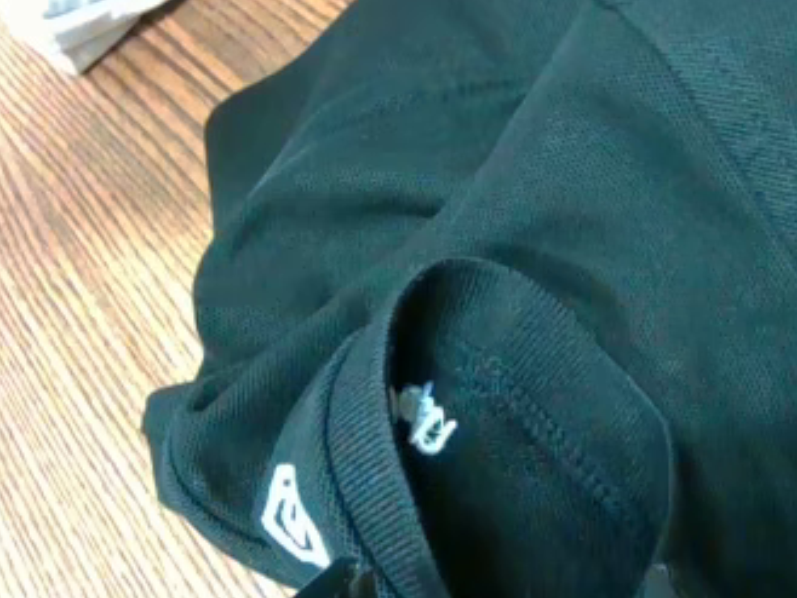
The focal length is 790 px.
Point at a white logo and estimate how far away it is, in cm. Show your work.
Location: (296, 514)
Endpoints: (270, 476), (304, 563)
Span in pixels = sqrt((304 - 270)^2 + (563 - 476)^2) = 93 px
Real span ≈ 1.6 cm
Depth = focal length * real span / span in pixels = 790 * 1.6 / 93 = 13.6 cm
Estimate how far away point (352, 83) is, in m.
0.19
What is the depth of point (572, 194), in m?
0.14
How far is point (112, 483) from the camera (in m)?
0.20
